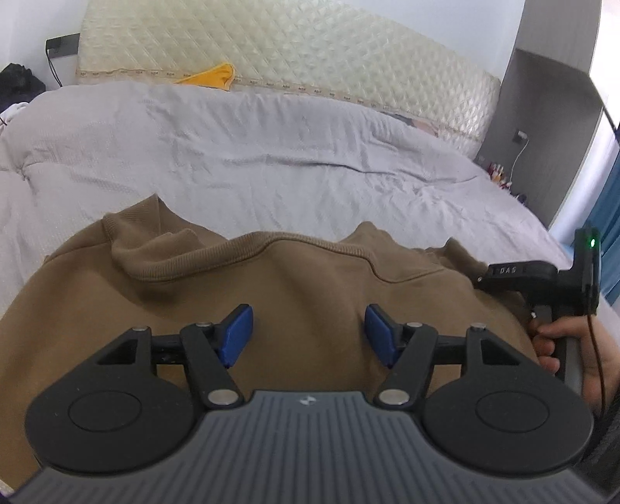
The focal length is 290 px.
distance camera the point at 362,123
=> That's 74.3 centimetres.
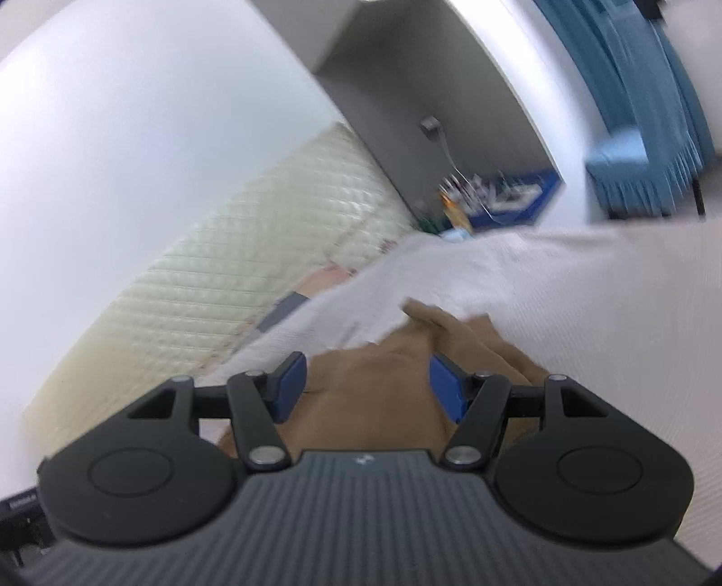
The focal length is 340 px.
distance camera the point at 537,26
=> That's 120.1 centimetres.
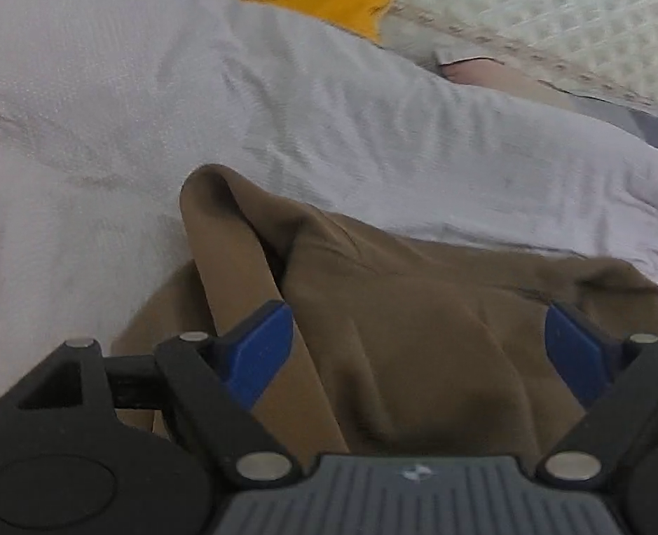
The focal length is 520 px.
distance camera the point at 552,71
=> That's 93.5 centimetres.
